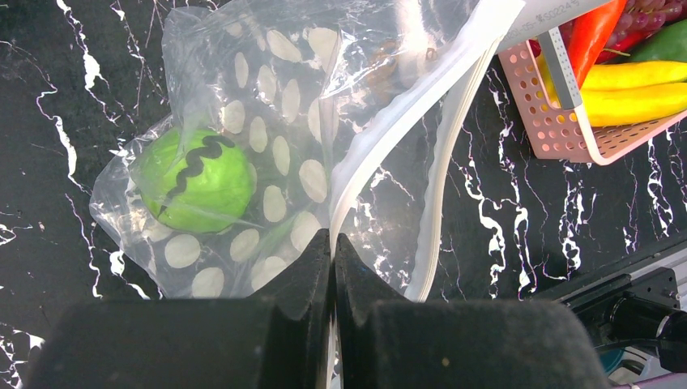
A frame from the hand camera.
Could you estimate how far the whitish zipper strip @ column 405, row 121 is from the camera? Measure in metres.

Around 0.110 metres.

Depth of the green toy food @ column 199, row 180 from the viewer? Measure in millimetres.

About 253 millimetres.

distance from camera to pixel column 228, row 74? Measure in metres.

I'd estimate 0.282 metres.

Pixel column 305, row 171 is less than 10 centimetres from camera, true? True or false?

False.

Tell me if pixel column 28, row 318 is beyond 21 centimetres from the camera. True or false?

True.

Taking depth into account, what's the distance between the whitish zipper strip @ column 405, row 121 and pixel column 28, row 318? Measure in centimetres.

34.9 centimetres

